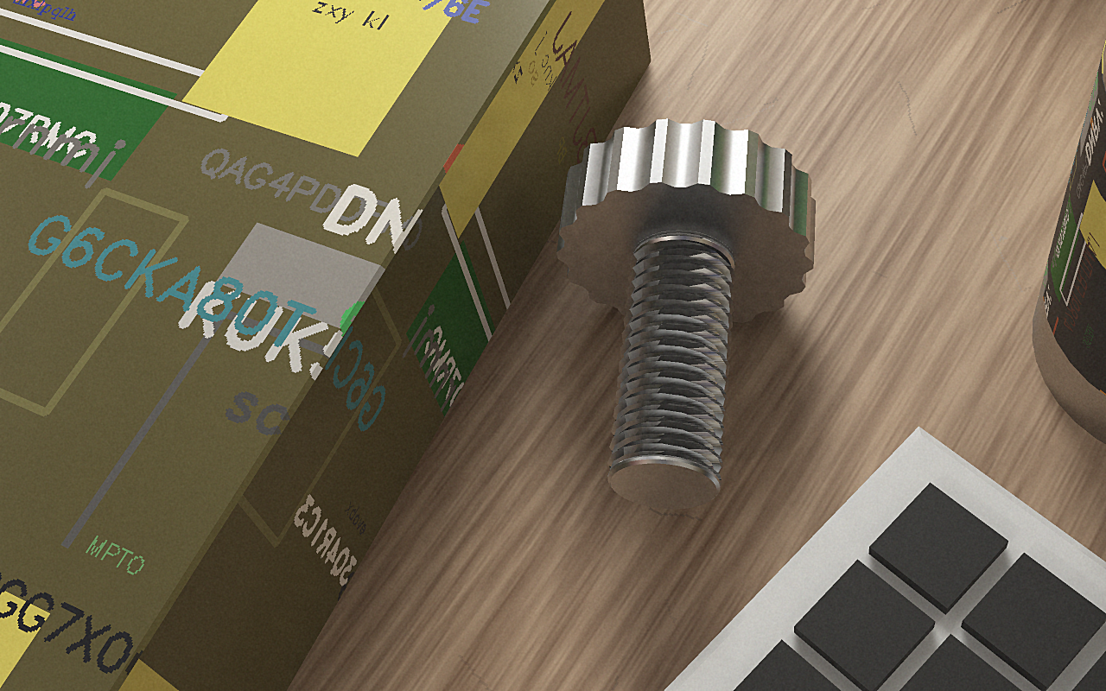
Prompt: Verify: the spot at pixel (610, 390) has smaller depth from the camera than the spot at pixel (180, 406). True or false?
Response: false

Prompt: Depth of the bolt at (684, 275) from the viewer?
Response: 249 millimeters

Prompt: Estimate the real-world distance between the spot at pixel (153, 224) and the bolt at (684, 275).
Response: 95 millimeters

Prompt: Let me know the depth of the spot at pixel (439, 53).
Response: 259 millimeters

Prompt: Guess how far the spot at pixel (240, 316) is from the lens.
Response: 234 millimeters

